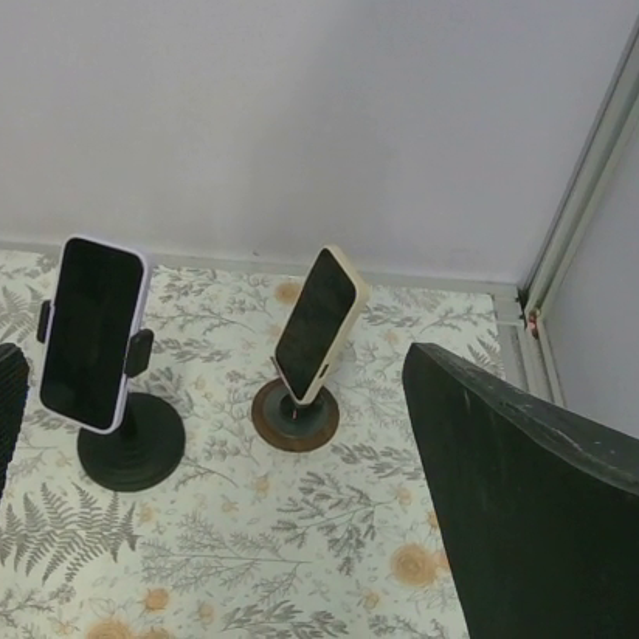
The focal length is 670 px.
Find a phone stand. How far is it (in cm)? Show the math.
Pixel: (293, 425)
Edge pixels: (251, 408), (338, 426)
Size in pixels = √((338 − 251)² + (426 − 408)²) = 89 px
True size ≈ 9.3 cm
Depth = focal length × true size ÷ size in pixels = 670 × 9.3 ÷ 89 = 70.0 cm
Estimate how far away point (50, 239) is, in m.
0.935
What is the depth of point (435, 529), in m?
0.628
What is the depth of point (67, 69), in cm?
74.4
